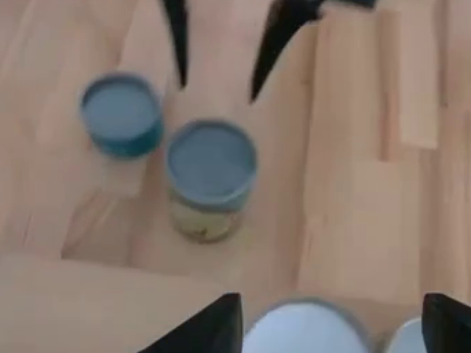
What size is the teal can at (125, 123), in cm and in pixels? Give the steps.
True size ≈ 7.1 cm
Opposite edges: (109, 73), (136, 156)
Size in the image = sqrt((136 - 109)^2 + (156 - 73)^2) = 87 px
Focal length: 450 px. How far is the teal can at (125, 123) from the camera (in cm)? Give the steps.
Distance = focal length * true size / size in the image = 450 * 7.1 / 87 = 36.7 cm
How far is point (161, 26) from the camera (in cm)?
43.7
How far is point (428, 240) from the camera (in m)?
0.41
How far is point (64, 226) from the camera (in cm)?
34.8
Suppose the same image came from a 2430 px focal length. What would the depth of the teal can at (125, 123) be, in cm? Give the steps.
Distance = focal length * true size / size in the image = 2430 * 7.1 / 87 = 198.3 cm
